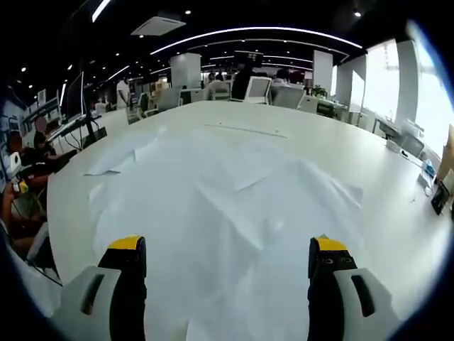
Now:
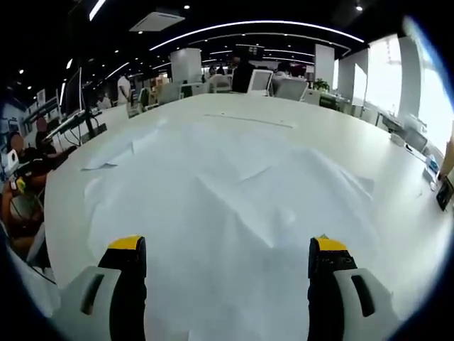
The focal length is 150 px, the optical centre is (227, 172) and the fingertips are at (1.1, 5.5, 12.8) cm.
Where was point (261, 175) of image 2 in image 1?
[255, 185]
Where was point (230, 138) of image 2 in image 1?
[227, 148]
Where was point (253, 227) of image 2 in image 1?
[247, 234]
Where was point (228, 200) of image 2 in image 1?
[224, 208]
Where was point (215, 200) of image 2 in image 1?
[211, 208]
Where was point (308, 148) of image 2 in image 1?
[301, 159]
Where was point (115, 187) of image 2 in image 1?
[118, 193]
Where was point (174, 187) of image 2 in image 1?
[175, 195]
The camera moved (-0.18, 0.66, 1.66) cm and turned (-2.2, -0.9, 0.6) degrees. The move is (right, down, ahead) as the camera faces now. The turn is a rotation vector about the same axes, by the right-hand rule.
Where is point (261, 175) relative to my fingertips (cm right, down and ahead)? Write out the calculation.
In image 1: (255, 185)
Lens distortion: small
Corrected for the turn = (255, 185) rotated by (2.2, 0.9, -0.6) degrees = (257, 179)
Parallax in x = 257 - 261 = -4 px, too small to triangulate
Depth by eye ≈ 20.5 cm
Right of the camera ≈ 4.8 cm
Down from the camera ≈ 0.5 cm
From the fingertips = (right, down, depth) - fingertips = (4.8, 0.5, 20.5) - (1.1, 5.5, 12.8) = (3.7, -5.0, 7.7) cm
Between the fingers? no
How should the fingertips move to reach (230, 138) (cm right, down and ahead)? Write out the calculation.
In image 1: (227, 148)
Lens distortion: small
Corrected for the turn = (227, 148) rotated by (2.2, 0.9, -0.6) degrees = (229, 142)
Parallax in y = 142 - 138 = 4 px, too small to triangulate
Depth by eye ≈ 31.3 cm
Right of the camera ≈ 0.6 cm
Down from the camera ≈ -7.3 cm
From the fingertips = (right, down, depth) - fingertips = (0.6, -7.3, 31.3) - (1.1, 5.5, 12.8) = (-0.5, -12.8, 18.5) cm
Between the fingers? no
